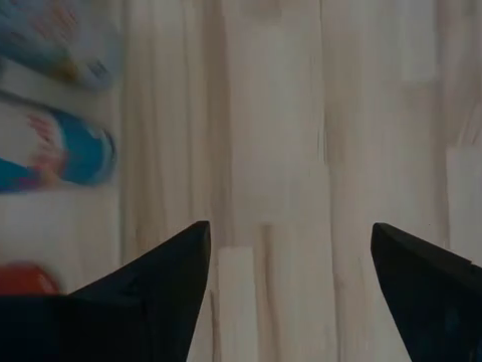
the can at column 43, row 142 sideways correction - 149 millimeters left.
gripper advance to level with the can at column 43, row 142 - 97 millimeters.
